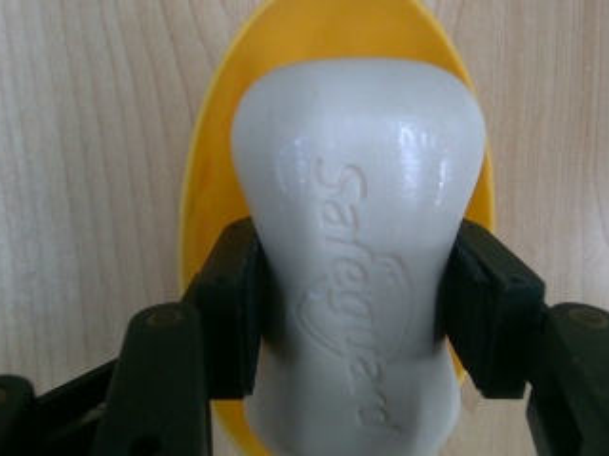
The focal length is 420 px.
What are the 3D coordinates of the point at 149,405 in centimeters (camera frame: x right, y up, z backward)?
(-1.9, -2.2, -5.2)

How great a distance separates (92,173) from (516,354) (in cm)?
13.4

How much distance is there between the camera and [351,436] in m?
0.084

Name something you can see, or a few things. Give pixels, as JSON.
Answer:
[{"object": "yellow oval dish", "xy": [221, 143]}]

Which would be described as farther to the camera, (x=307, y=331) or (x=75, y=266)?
(x=75, y=266)

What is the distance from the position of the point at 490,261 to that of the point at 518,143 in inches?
3.97

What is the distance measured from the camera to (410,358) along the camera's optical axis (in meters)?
0.082

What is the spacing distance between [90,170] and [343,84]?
0.101 metres

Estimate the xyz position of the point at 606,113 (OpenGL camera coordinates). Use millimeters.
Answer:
(120, 46, -159)

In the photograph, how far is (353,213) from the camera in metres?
0.076

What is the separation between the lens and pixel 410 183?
7.5 centimetres

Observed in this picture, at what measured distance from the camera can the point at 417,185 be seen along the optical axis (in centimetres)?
7.5

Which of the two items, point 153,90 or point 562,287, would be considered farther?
point 562,287

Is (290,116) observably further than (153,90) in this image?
No

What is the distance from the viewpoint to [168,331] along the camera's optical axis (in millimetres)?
66

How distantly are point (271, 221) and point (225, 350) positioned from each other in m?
0.025

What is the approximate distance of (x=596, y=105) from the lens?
0.158m

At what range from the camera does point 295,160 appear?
0.075m
